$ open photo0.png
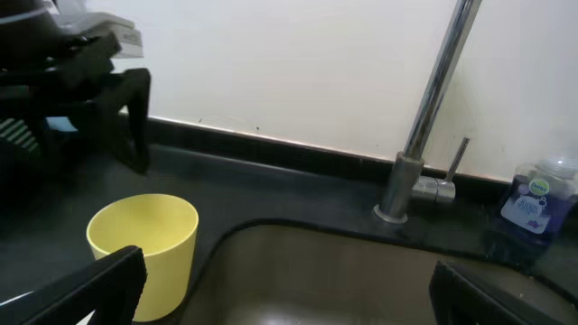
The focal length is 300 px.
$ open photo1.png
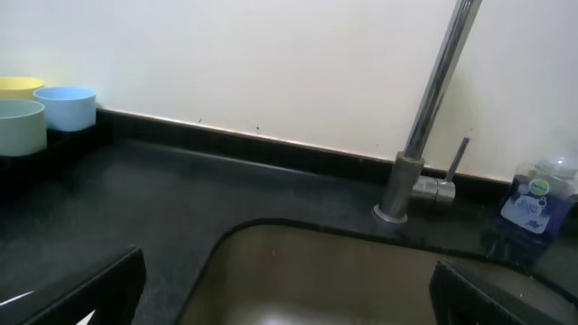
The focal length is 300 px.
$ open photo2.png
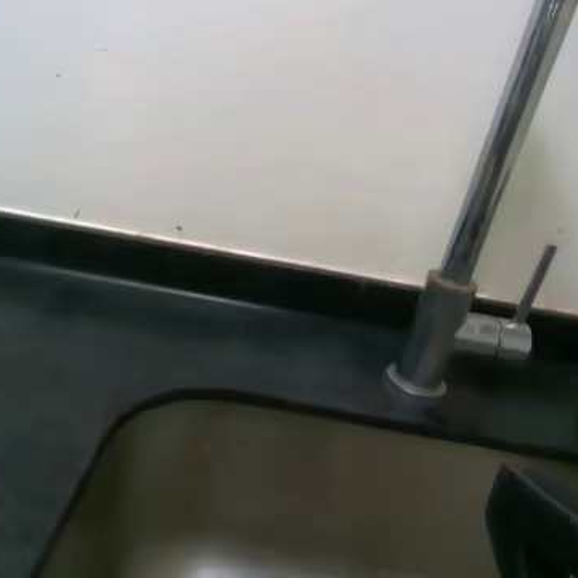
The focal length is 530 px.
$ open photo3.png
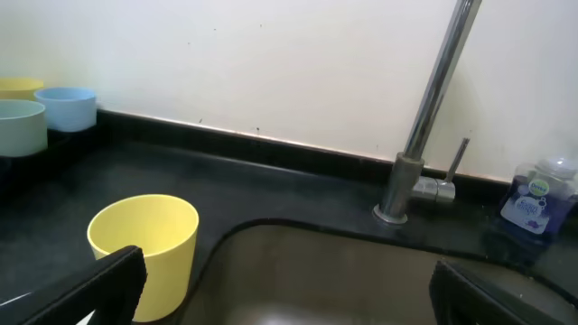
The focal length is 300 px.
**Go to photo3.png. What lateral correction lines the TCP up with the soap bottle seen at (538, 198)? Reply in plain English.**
The lateral move that lines the hand up with the soap bottle seen at (538, 198) is 32.7 centimeters to the right.

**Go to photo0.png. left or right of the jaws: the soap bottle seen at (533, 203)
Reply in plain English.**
To line up with the soap bottle seen at (533, 203), the gripper must shift right.

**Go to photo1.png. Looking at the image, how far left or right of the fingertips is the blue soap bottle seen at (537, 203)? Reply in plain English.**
Seen from the wrist camera, the blue soap bottle seen at (537, 203) is offset from the fingertips by 32.7 centimeters to the right.

